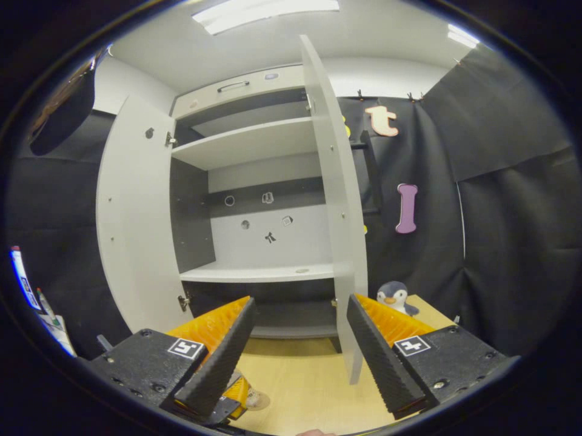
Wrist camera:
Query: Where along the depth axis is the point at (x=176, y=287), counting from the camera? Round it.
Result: 49 centimeters.
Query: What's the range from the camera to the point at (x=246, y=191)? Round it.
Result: 75 centimeters.
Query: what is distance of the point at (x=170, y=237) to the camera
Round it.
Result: 51 centimeters.
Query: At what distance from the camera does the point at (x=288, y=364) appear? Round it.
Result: 41 centimeters.
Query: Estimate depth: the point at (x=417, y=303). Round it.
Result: 61 centimeters.
